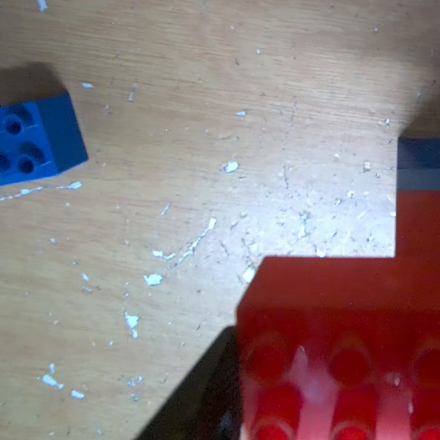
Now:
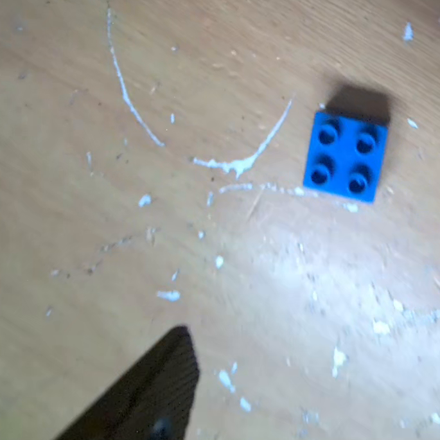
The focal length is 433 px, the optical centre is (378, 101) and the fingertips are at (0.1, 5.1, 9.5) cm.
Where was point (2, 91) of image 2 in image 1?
out of view
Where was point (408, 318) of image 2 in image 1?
[172, 260]
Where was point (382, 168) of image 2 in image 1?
[83, 138]
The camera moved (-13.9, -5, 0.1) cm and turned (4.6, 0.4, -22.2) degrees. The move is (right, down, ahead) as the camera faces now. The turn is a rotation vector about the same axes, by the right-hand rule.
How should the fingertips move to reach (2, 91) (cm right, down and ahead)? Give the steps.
Same point in image 1: out of view, so can't triangulate
Estimated depth ≈ 21.0 cm
Right of the camera = (x - centre x) · depth / focal length = (2 - 378) · 21.0 / 433 = -18.2 cm
Down from the camera = (y - centre y) · depth / focal length = (91 - 101) · 21.0 / 433 = -0.5 cm
Offset = (right, down, depth) - fingertips = (-18.2, -0.5, 21.0) - (0.1, 5.1, 9.5) = (-18.3, -5.6, 11.5) cm
If I closed now, would that point be between the fingertips? no
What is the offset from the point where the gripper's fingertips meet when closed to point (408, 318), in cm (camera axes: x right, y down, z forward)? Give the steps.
Same point in image 1: (172, 260)
Lens distortion: small
With the camera's turn undone = (172, 260) rotated by (-4.6, -0.4, 22.2) degrees = (110, 206)
Disparity in x = 110 - 408 = -298 px
Pixels from centre = 110 - 378 = -268 px
Depth = (focal length · move right - pixels from centre · move ahead) / disparity = (433 · (-13.9) - (-268) · 0.1) / (-298) = (-6018.7 - (-26.8)) / (-298) = -5991.9 / (-298) = 20.1 cm
Right of the camera ≈ 1.4 cm
Down from the camera ≈ 9.4 cm
Offset = (right, down, depth) - fingertips = (1.4, 9.4, 20.1) - (0.1, 5.1, 9.5) = (1.3, 4.3, 10.6) cm
If I closed now, would that point be between the fingertips? no
